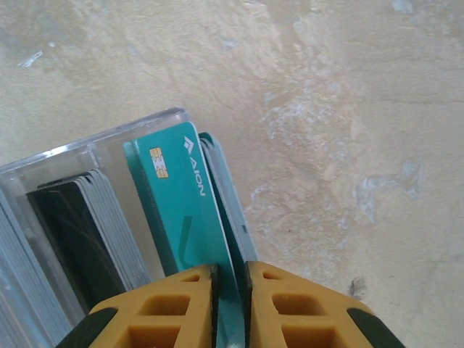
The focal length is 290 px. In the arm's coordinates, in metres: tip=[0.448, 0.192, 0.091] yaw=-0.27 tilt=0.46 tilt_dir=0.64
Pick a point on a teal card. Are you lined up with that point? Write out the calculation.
Teal card: at (177, 196)
Spot straight below the gripper: (232, 275)
Gap right in the image: about -0.016 m
Gap up in the image: about 0.026 m
Image right, in the arm's axes = (cos(yaw), sin(yaw)) = (cos(-0.27), sin(-0.27)) = (0.964, -0.267)
Image up, in the arm's axes = (-sin(yaw), cos(yaw)) = (0.267, 0.964)
Move = gap right * image right + gap up * image up = -0.016 * (0.964, -0.267) + 0.026 * (0.267, 0.964) = (-0.008, 0.029) m
Target = tip + move = (0.448, 0.192) + (-0.008, 0.029) = (0.440, 0.221) m
Distance to move = sqrt((-0.008)^2 + 0.029^2) = 0.030 m
Lined up (within 0.02 m)? 0.030 >= 0.02, so no
